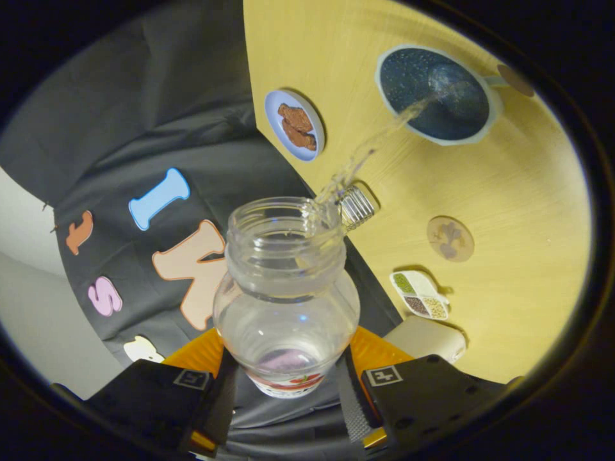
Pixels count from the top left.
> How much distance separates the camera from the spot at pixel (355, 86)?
Its depth is about 21.6 cm.
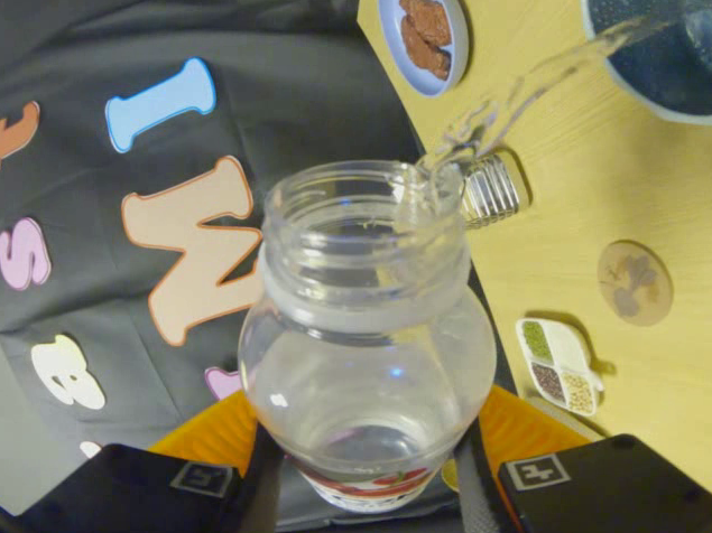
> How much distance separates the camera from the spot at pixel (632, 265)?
Its depth is about 22.9 cm.
